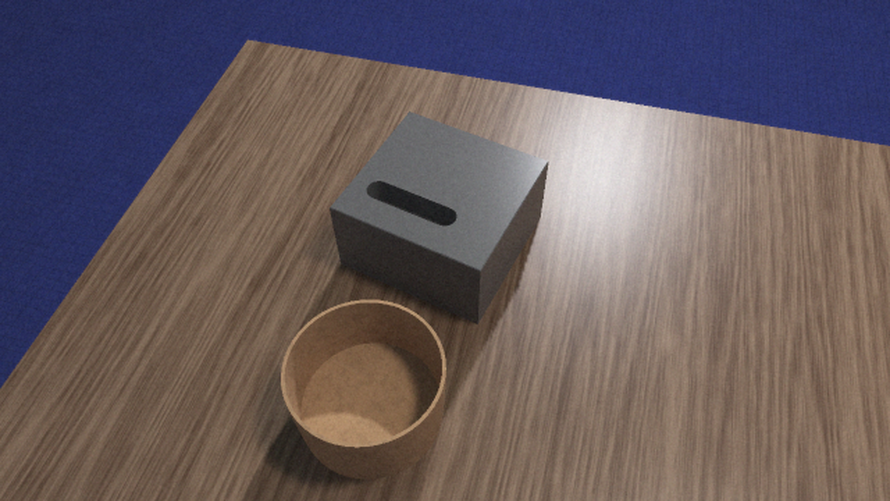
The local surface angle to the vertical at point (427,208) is 1°.
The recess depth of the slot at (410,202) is 1.6 centimeters.
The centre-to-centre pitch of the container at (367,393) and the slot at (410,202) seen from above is 9.7 centimeters.
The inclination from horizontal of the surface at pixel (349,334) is 87°.
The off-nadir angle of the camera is 38°.
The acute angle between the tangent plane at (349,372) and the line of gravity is 90°.
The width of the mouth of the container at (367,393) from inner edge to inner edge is 7.2 centimeters.
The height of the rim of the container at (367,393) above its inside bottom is 3.6 centimeters.
